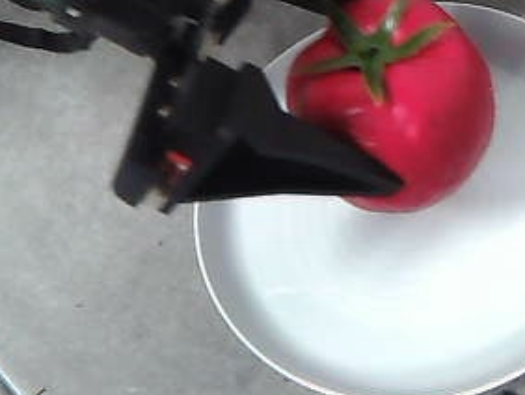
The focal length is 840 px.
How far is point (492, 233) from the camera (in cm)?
35.1
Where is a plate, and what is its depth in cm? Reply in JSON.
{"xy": [427, 306], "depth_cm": 34.9}
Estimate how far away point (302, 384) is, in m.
0.357
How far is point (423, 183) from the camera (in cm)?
30.2
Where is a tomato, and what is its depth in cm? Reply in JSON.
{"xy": [393, 77], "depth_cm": 28.7}
